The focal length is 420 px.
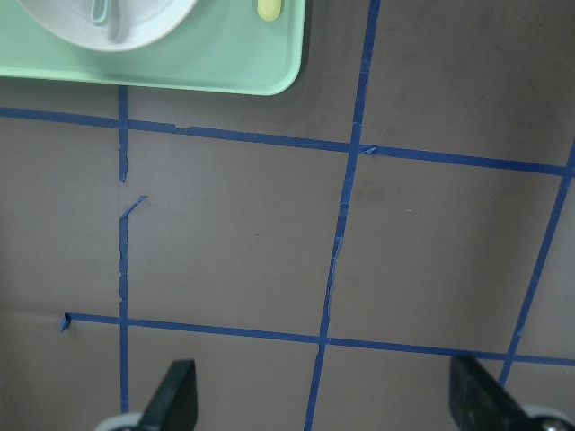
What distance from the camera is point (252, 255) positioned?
482 mm

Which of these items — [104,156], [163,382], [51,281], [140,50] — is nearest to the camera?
[163,382]

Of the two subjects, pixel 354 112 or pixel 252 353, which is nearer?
pixel 354 112

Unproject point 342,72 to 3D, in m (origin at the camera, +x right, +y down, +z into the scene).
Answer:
(0.054, -0.145, 0.419)

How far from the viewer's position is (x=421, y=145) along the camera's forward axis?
1.450ft

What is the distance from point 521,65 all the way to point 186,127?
13.62 inches

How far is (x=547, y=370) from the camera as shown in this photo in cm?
53.1

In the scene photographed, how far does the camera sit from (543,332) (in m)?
0.51

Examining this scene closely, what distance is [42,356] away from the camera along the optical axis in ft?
1.72

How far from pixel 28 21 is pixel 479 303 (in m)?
0.57

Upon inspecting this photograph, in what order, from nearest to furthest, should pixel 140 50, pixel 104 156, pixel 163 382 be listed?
pixel 163 382, pixel 140 50, pixel 104 156

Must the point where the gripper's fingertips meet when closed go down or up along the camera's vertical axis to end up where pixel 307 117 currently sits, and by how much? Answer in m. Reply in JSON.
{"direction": "up", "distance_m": 0.161}

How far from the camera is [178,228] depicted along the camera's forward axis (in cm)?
47.1

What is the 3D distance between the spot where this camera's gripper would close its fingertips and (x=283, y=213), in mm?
312

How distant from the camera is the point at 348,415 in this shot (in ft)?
1.82

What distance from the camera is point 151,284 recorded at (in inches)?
19.42

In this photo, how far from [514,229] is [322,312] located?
0.789 ft

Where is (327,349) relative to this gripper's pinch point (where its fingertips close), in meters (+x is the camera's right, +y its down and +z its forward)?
(0.036, 0.109, 0.361)

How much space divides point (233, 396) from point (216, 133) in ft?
1.11

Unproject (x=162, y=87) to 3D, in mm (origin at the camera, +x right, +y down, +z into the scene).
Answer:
(-124, -127, 408)

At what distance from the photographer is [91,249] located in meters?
0.48

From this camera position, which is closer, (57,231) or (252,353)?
(57,231)

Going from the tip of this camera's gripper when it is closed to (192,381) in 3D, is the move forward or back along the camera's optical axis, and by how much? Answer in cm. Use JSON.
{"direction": "back", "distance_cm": 1.8}

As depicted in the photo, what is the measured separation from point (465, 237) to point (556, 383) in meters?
0.25

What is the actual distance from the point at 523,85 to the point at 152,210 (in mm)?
413

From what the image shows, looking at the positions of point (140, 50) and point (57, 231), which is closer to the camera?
point (140, 50)

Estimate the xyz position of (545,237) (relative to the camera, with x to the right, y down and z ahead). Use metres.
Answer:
(0.293, 0.024, 0.474)
